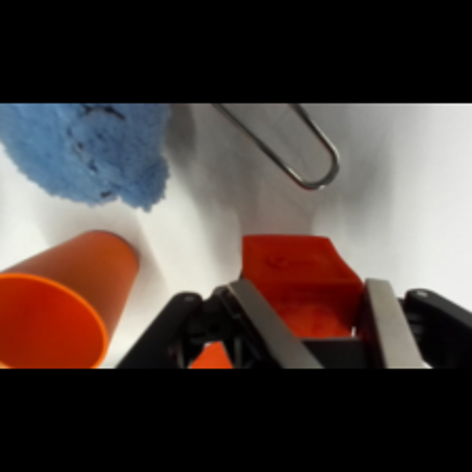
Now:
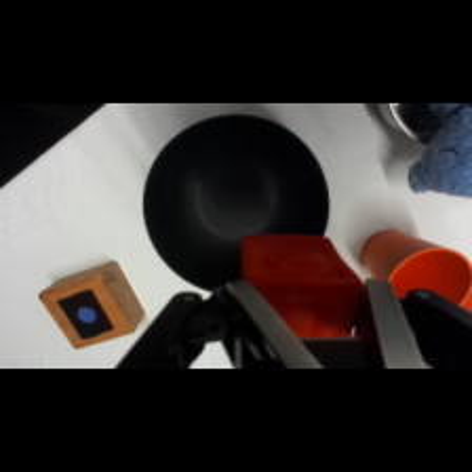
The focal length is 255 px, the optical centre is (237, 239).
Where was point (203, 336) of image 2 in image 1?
on the gripper
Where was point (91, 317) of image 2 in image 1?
out of view
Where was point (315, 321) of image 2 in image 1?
moved
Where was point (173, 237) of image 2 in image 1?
out of view
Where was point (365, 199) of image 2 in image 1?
hidden
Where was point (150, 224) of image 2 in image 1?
out of view
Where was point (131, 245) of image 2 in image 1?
out of view
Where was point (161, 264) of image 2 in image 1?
out of view
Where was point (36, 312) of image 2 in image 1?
out of view
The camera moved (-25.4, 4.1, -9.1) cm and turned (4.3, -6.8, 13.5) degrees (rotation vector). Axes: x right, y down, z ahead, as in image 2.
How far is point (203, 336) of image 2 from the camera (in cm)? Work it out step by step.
Same point in image 1: it moves with the camera, so can't triangulate
Estimated depth ≈ 10.4 cm
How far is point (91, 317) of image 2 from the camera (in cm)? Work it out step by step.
Same point in image 1: out of view, so can't triangulate
Estimated depth ≈ 30.9 cm
